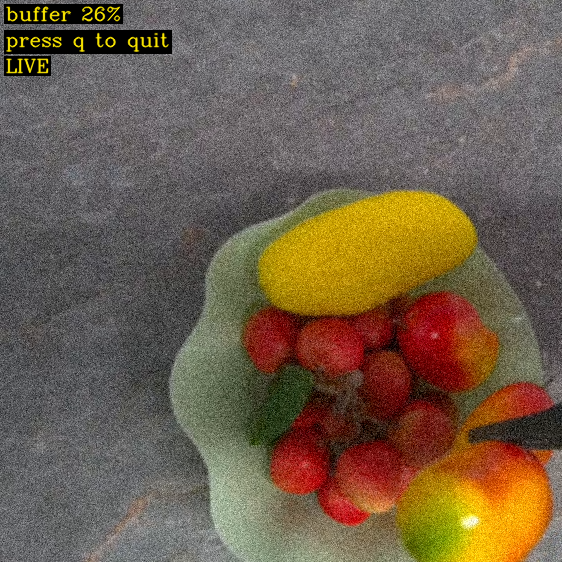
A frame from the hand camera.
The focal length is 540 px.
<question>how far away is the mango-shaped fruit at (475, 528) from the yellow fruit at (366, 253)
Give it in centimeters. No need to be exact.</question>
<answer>approx. 15 centimetres</answer>
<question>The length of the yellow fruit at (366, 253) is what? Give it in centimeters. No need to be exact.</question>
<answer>approx. 12 centimetres</answer>
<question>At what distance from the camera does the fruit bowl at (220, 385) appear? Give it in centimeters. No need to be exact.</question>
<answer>approx. 30 centimetres</answer>
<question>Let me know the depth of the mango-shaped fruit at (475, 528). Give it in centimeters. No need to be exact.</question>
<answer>approx. 19 centimetres</answer>
